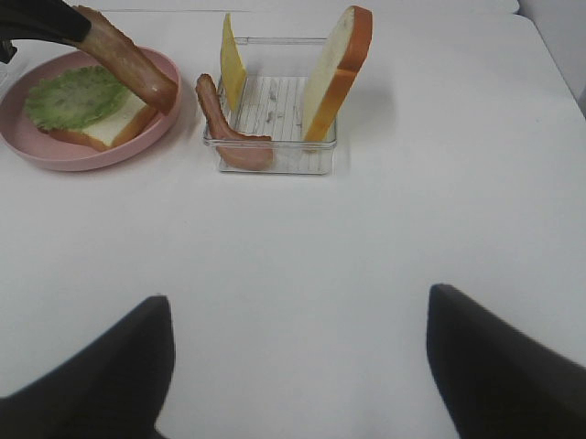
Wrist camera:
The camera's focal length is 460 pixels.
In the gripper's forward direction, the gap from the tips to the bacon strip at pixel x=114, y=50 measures 365 millimetres.
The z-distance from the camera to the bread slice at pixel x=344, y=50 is 415 millimetres.
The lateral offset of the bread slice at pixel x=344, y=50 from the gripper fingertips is 54 millimetres right.
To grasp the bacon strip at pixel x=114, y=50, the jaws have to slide left.
